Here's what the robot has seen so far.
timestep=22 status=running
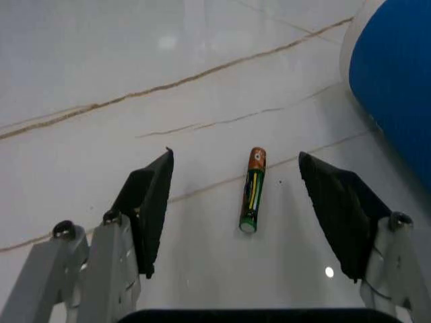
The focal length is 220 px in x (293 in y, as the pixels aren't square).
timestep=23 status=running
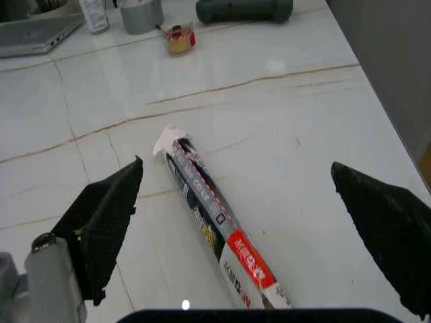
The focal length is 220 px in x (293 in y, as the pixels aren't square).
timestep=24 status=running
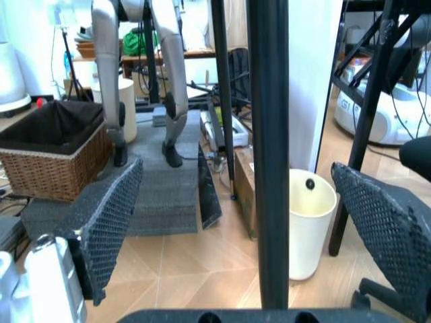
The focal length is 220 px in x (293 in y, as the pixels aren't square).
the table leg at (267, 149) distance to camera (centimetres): 28
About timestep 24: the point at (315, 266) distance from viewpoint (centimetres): 80
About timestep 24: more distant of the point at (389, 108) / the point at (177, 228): point at (389, 108)
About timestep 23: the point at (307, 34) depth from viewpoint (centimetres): 42
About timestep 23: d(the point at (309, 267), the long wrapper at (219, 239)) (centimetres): 8
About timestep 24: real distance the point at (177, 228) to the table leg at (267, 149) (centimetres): 78
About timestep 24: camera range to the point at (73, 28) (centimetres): 219
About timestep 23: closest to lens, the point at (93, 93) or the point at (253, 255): point at (253, 255)
